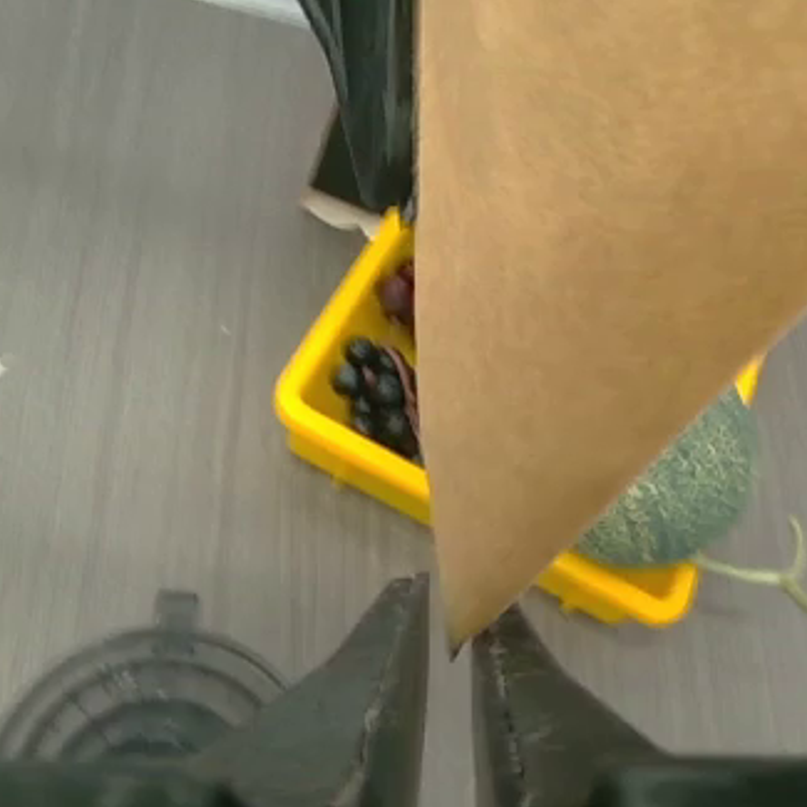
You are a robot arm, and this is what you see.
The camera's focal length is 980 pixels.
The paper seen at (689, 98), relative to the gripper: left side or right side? right
